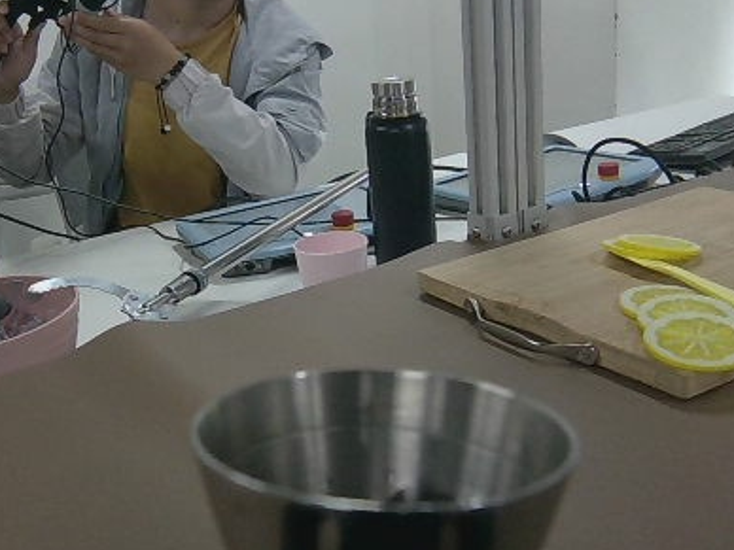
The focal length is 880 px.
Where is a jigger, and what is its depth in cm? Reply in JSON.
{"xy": [369, 505], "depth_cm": 15.6}
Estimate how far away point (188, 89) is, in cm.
127.5
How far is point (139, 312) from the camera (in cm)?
79.0
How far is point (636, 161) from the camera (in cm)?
129.0
